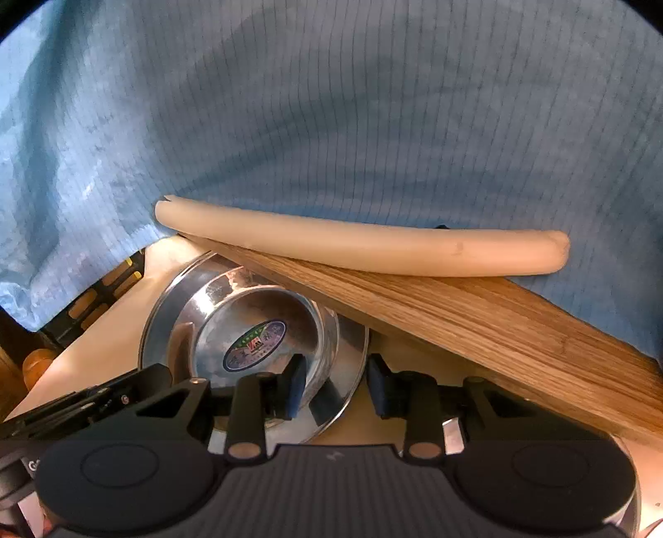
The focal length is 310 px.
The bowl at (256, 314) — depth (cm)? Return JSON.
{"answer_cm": 21}
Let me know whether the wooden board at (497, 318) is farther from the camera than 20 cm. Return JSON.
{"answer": false}
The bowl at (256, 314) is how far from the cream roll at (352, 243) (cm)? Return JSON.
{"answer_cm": 11}
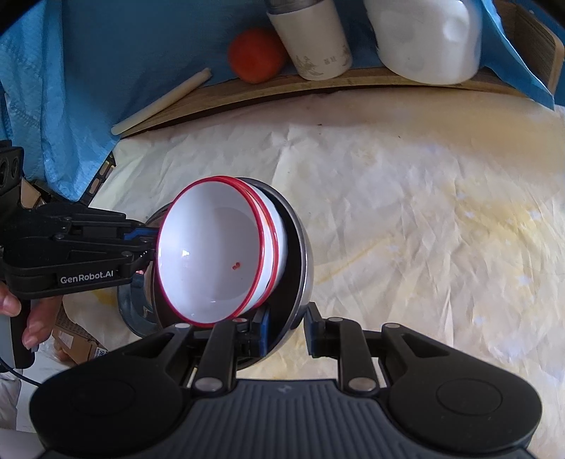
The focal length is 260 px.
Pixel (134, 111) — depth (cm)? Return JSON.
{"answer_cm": 38}
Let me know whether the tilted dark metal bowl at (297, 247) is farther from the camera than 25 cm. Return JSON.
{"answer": false}
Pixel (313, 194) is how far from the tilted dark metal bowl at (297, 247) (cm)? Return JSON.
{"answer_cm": 16}
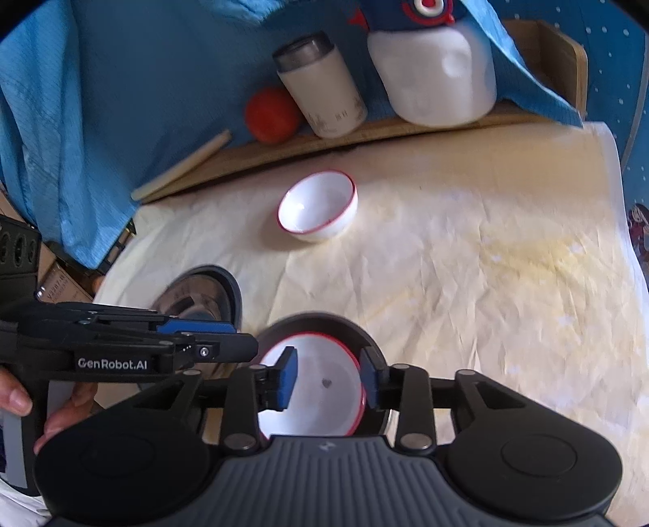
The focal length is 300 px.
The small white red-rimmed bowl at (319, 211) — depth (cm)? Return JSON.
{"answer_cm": 34}
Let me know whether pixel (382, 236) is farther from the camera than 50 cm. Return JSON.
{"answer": false}
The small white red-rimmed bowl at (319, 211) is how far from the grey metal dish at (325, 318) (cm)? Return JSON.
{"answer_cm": 17}
